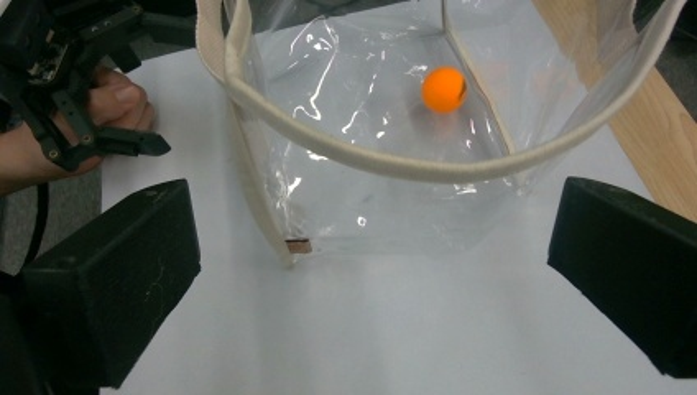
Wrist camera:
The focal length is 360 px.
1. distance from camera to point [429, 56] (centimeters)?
38.7
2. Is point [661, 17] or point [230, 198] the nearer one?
point [661, 17]
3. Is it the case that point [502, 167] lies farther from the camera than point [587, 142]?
No.
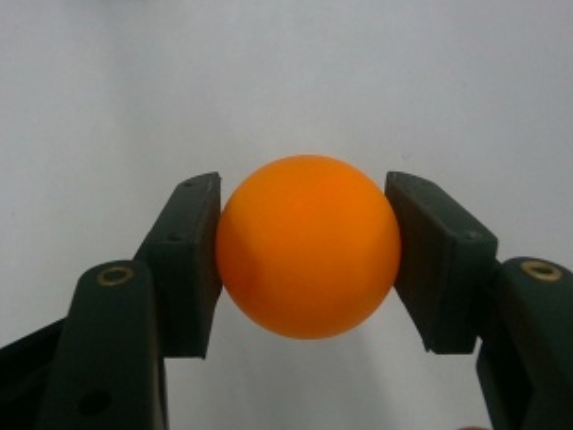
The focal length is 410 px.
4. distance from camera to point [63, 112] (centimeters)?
20.2
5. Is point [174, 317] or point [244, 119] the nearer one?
point [174, 317]
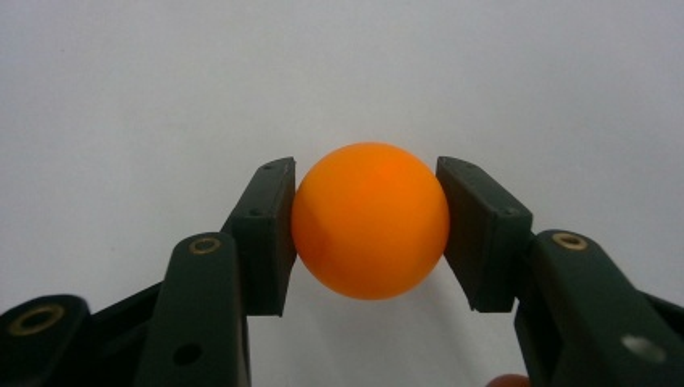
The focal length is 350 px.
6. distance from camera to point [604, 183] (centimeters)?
14.0
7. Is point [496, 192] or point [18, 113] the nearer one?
point [496, 192]
